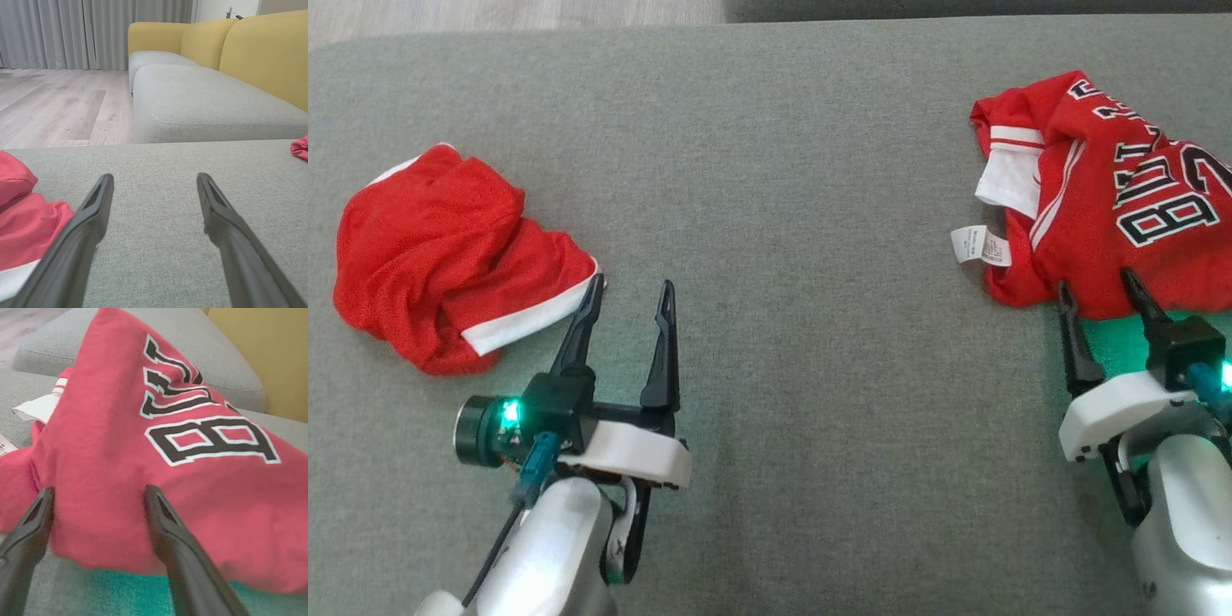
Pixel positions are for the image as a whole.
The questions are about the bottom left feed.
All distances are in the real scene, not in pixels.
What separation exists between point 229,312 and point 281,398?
60.9cm

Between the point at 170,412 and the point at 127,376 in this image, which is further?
the point at 170,412

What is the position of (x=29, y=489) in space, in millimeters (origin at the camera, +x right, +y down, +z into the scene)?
(-62, 14, 106)

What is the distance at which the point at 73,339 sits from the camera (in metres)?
0.47

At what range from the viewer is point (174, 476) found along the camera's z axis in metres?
0.12

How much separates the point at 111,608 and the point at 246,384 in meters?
0.53

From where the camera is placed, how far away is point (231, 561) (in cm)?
11.6

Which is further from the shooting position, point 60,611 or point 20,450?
point 20,450

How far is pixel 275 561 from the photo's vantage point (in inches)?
4.86

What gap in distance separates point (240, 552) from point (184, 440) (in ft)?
0.20

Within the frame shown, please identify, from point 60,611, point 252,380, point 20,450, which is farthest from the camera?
point 252,380

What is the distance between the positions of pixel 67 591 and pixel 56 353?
47.2 centimetres

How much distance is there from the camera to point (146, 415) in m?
0.13

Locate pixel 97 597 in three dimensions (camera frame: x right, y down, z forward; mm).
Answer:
(-25, 62, 98)

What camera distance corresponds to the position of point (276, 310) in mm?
649

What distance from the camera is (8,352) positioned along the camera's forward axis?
120.5cm

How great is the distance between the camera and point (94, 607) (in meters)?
0.10
